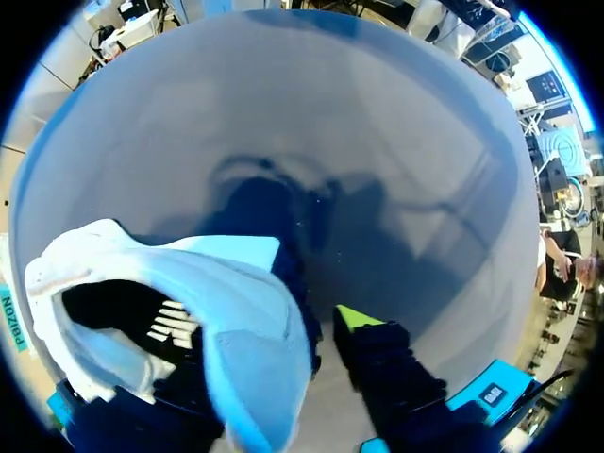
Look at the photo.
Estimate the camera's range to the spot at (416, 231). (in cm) 16 cm
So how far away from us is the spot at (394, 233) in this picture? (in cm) 15 cm
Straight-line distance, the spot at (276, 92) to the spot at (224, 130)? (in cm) 6 cm
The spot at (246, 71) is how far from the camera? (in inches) 5 in
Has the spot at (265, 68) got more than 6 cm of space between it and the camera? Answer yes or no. Yes
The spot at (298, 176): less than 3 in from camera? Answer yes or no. No
